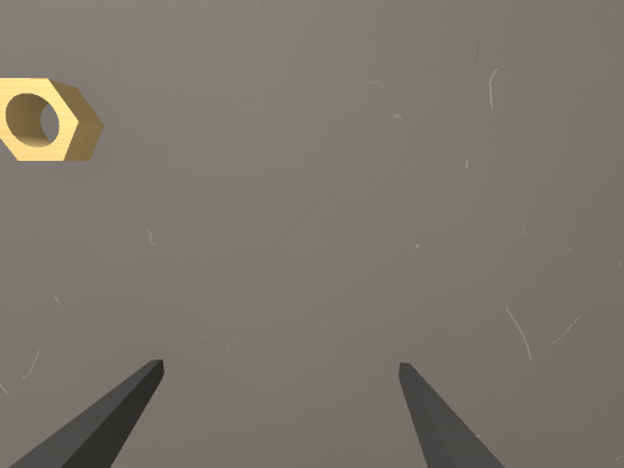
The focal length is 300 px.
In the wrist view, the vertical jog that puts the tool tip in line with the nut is 8 cm up.
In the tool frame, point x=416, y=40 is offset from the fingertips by 4 cm to the right, 10 cm up and 1 cm forward.
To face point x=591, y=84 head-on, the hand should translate 9 cm to the right and 9 cm up.
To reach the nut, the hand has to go left.
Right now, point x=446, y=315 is 6 cm from the gripper tips.
